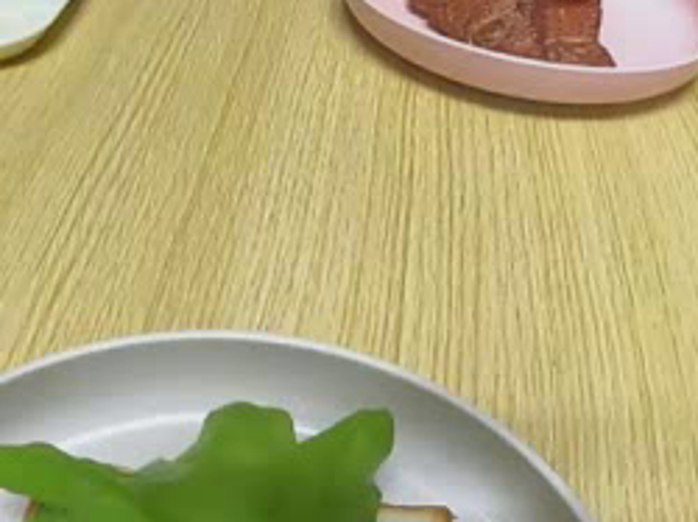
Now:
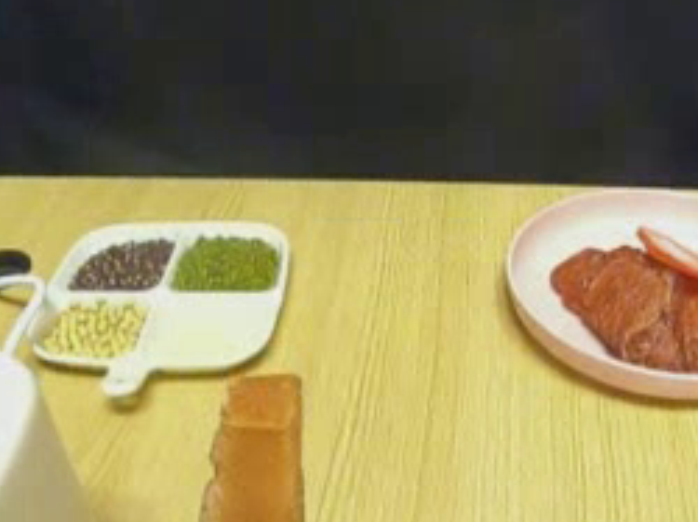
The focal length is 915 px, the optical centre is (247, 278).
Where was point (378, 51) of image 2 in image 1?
out of view
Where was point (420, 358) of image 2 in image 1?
[227, 59]
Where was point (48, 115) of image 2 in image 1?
out of view
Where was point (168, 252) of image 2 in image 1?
out of view
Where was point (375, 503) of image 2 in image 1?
[141, 196]
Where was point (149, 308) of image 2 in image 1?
out of view
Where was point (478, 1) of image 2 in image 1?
out of view
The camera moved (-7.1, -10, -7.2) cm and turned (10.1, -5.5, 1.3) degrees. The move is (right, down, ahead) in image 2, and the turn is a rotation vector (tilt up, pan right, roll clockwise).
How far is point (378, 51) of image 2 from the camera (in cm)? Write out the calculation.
In image 1: out of view, so can't triangulate
Estimated depth ≈ 79.9 cm
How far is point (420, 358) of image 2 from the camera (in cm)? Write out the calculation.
In image 1: (227, 59)
Lens distortion: too large to triangulate
Estimated depth ≈ 53.3 cm
